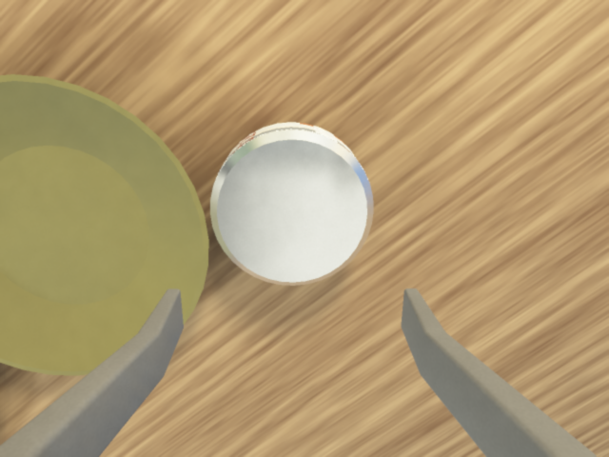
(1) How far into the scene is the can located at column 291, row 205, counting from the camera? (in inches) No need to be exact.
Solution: About 10in.
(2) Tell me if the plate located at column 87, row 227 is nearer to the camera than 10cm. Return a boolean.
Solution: false
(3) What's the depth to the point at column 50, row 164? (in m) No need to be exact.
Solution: Close to 0.26m.
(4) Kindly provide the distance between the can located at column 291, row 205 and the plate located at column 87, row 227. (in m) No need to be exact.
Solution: It's about 0.12m.
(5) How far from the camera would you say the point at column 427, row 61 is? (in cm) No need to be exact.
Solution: Somewhere near 25cm.
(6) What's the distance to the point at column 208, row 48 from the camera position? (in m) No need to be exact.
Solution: I'd say 0.25m.
